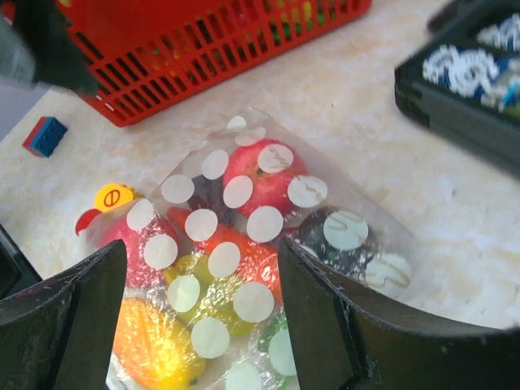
In a y-up frame laid over the photo, is the y component of the offset vector from the orange carrot seen at (x=257, y=268) toward the bagged food seen at (x=255, y=192) positive or negative?
positive
If this photo were rotated 180 degrees, which would then sit nearer the top edge, the bagged food seen at (x=255, y=192) or the orange carrot seen at (x=257, y=268)?
the orange carrot
